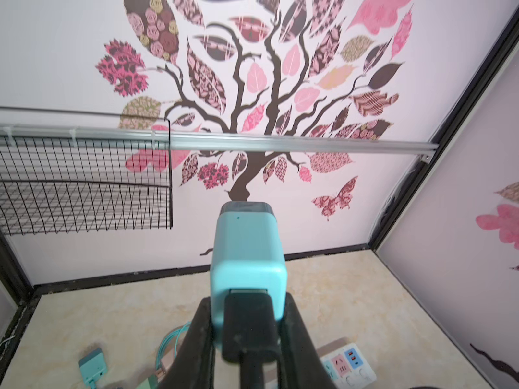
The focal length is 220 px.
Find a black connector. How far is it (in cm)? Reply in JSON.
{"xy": [248, 331], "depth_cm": 6.4}
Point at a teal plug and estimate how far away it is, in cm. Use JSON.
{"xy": [247, 262], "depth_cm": 7.6}
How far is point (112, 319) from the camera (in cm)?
54.4
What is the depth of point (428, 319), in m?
0.684
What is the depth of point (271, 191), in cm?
67.3
